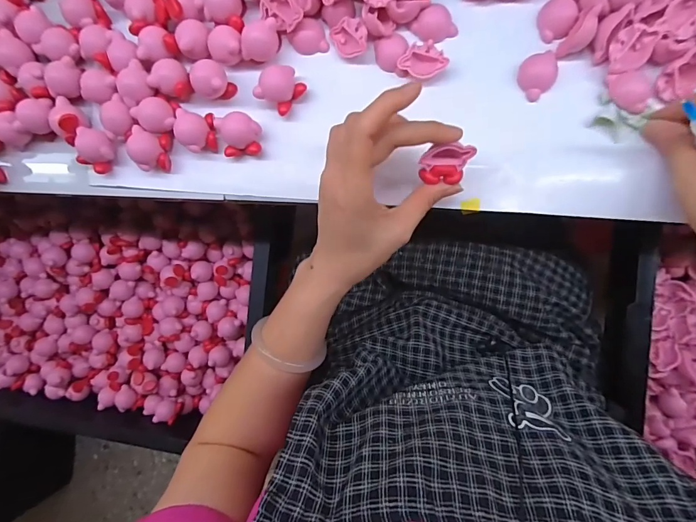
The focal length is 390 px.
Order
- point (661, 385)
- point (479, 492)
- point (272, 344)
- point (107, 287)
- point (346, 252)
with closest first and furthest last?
1. point (479, 492)
2. point (346, 252)
3. point (272, 344)
4. point (661, 385)
5. point (107, 287)

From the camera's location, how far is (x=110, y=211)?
574 millimetres

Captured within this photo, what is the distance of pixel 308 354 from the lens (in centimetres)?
33.9

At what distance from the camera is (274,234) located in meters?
0.494

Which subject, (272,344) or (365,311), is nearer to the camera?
(272,344)

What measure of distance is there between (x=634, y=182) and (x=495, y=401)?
19.8cm

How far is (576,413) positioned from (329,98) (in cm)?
31.1

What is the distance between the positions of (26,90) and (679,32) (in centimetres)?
53.2

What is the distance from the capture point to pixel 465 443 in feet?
0.787

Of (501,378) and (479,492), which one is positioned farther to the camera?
(501,378)

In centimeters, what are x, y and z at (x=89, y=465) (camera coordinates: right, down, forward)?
(-83.7, 66.1, 126.9)

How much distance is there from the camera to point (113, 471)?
1265mm

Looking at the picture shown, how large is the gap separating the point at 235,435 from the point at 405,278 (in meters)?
0.228

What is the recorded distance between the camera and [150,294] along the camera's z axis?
1.898 ft

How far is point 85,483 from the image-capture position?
128.0 centimetres

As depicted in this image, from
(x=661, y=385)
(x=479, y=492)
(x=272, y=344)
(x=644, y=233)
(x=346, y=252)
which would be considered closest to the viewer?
(x=479, y=492)

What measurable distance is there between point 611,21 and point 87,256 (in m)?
0.635

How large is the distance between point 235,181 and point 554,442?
30.9 centimetres

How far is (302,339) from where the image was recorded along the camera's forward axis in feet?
1.055

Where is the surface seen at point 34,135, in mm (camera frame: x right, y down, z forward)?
(-292, -117, 366)

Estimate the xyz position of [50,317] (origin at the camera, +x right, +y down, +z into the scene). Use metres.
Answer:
(-0.445, 0.085, 0.586)

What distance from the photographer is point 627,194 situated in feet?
0.995
